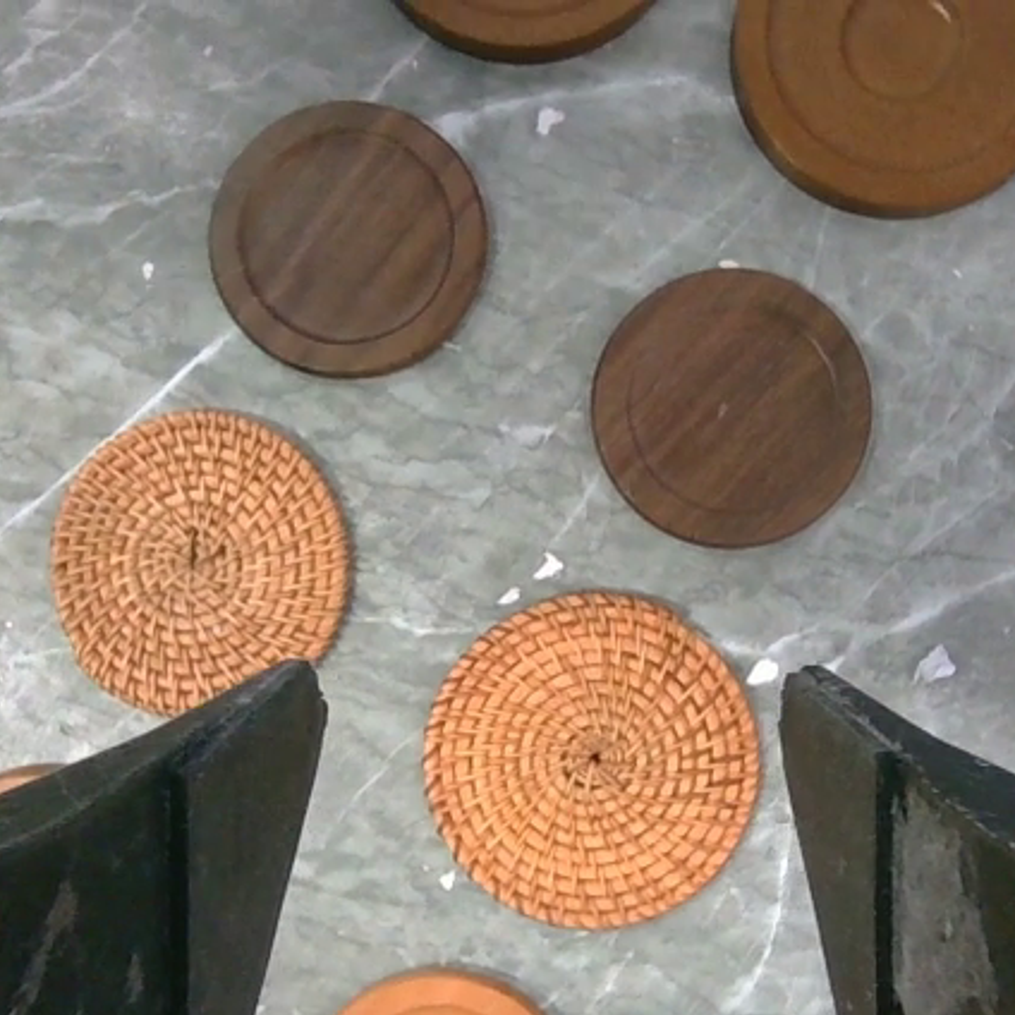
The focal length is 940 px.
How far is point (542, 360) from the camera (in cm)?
30.8
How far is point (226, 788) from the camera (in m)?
0.111
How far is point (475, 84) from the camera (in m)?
0.309
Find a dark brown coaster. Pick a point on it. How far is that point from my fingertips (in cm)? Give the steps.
Where the fingertips would meet: pixel (565, 674), depth ≈ 14.9 cm
Dark brown coaster: pixel (345, 216), depth ≈ 30.3 cm
Forward = object depth - fingertip depth = 30.3 - 14.9 = 15.4 cm
Right of the fingertips ≈ -7.4 cm
Down from the fingertips ≈ -13.0 cm
Straight-line distance = √(forward² + right² + down²) = √(15.4² + (-7.4)² + (-13.0)²) = 21.5 cm
